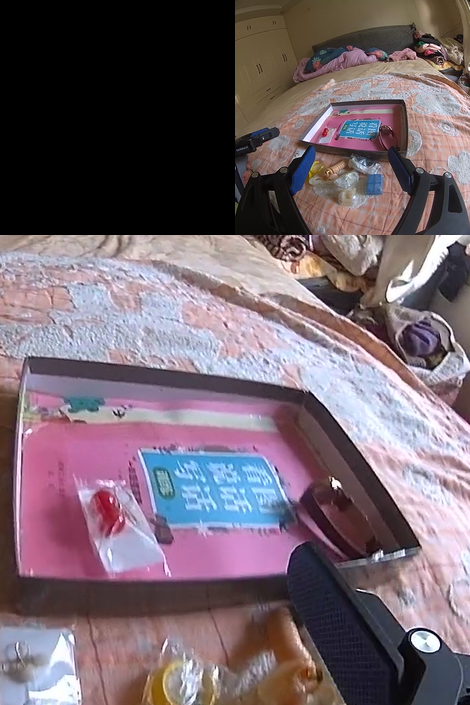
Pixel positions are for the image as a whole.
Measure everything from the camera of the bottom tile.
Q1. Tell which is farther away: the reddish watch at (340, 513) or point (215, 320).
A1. point (215, 320)

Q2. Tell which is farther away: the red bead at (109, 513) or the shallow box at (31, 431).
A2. the shallow box

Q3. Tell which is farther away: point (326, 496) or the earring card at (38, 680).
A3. point (326, 496)

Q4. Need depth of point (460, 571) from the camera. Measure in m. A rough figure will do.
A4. 0.39 meters

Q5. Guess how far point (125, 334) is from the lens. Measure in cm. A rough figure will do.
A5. 50 centimeters

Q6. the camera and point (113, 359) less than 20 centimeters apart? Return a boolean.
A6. false

